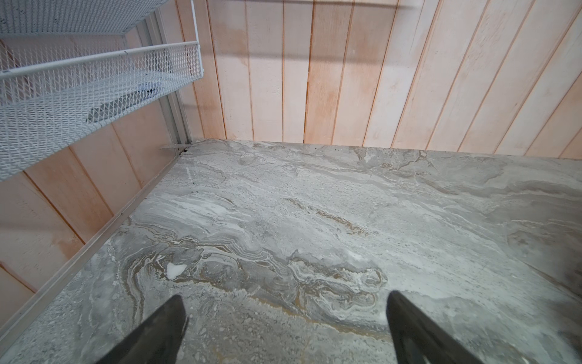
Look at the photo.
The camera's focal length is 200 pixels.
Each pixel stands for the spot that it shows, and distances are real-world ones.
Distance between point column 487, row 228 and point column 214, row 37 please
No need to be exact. About 528 millimeters
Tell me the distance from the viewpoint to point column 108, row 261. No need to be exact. About 228 millimeters
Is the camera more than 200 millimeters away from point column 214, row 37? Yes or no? Yes
